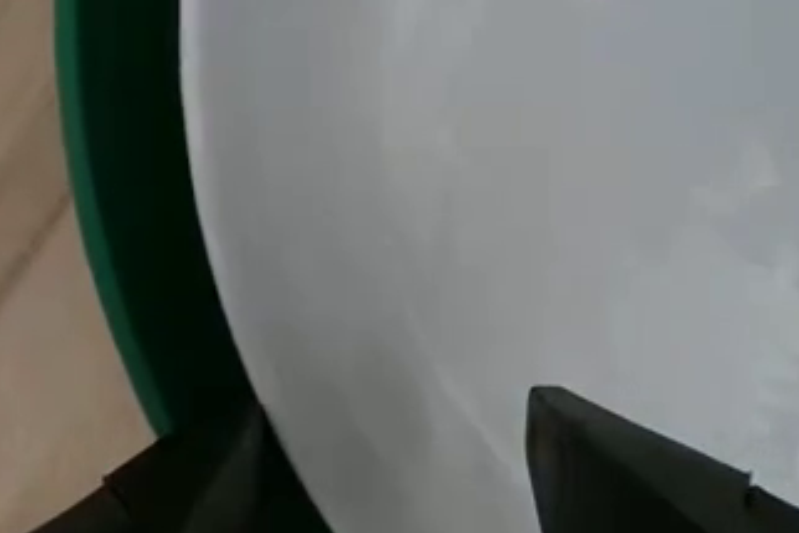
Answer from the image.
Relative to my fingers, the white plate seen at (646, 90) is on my right.
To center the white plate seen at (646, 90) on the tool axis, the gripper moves 5 cm right and 4 cm up.
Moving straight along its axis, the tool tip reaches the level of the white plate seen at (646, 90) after 7 cm.
